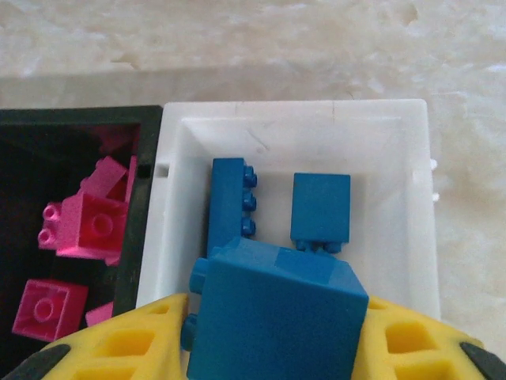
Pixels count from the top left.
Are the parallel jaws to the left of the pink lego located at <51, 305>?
no
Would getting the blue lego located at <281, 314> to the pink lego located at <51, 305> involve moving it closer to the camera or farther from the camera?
farther
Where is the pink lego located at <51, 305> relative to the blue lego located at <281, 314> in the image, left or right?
left
